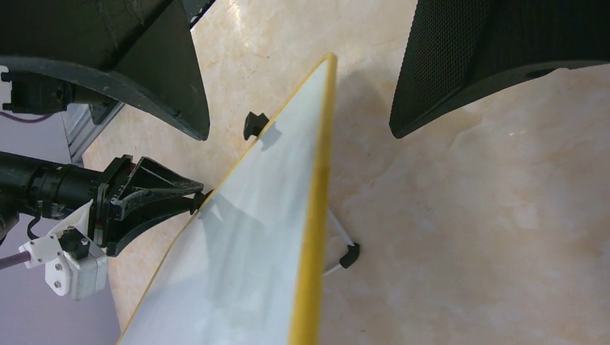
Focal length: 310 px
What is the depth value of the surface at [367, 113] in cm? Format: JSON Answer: {"value_cm": 26.5}
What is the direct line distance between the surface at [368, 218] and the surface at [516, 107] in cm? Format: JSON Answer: {"value_cm": 13.7}
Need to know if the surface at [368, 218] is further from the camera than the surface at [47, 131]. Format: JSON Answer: {"value": false}
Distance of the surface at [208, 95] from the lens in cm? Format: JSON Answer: {"value_cm": 40.4}
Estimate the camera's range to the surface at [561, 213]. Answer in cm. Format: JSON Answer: {"value_cm": 19.0}
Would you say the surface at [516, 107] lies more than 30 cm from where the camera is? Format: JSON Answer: {"value": false}
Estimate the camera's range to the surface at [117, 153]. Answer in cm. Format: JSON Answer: {"value_cm": 60.5}
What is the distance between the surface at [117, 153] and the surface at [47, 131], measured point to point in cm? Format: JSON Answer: {"value_cm": 32.2}
